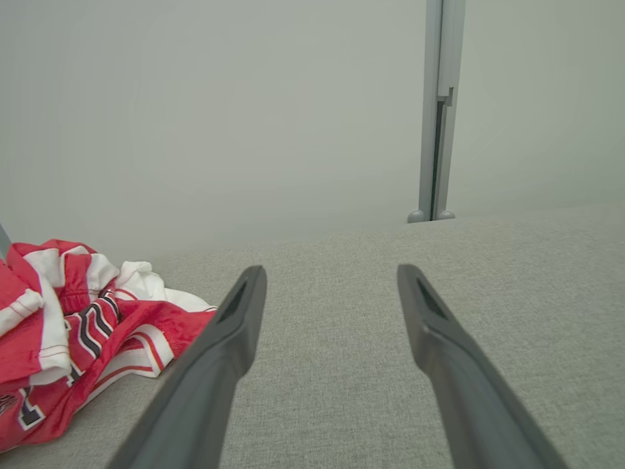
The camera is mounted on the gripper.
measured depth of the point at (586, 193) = 72.0 centimeters
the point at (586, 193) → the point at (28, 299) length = 97.6 centimeters
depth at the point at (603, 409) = 17.7 centimeters
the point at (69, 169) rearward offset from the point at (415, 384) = 51.6 centimeters
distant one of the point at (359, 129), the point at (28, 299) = the point at (359, 129)
